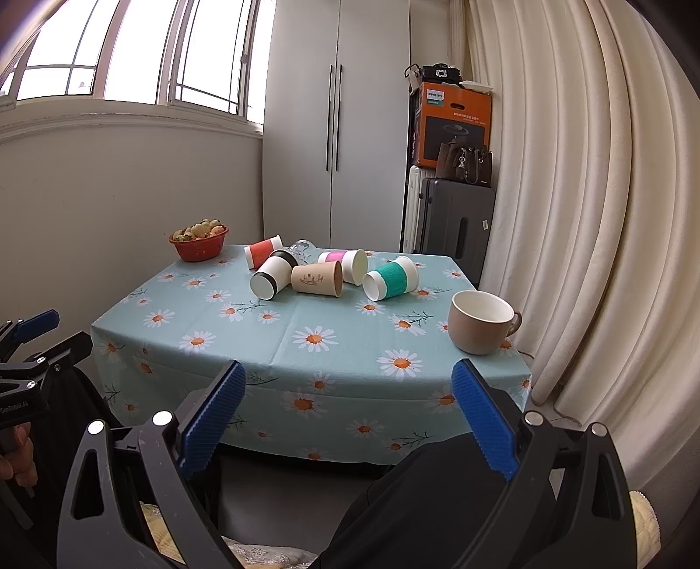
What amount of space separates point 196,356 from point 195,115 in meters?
1.157

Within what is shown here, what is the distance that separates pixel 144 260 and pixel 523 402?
1.181 meters

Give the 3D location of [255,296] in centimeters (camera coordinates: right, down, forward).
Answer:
(-18.2, 1.0, 51.4)

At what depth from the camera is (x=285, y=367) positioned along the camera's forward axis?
341mm

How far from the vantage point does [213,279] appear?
573mm

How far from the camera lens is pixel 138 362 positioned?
372 mm

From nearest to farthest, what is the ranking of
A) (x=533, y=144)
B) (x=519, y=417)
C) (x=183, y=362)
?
(x=519, y=417) → (x=183, y=362) → (x=533, y=144)

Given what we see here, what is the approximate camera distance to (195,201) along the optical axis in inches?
43.04

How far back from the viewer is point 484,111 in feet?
3.856

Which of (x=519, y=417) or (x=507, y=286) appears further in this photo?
(x=507, y=286)

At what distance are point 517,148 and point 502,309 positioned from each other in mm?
1114

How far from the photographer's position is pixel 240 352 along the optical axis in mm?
359

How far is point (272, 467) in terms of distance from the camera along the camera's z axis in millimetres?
565

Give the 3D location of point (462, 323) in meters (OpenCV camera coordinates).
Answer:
(0.161, 0.045, 0.351)

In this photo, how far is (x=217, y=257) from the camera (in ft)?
2.328

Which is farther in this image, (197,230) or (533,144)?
(533,144)

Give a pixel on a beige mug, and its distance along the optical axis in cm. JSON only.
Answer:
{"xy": [481, 322], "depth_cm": 32.7}

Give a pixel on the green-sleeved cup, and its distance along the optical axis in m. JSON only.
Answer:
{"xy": [390, 278], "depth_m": 0.492}

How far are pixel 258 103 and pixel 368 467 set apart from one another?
2.155 m
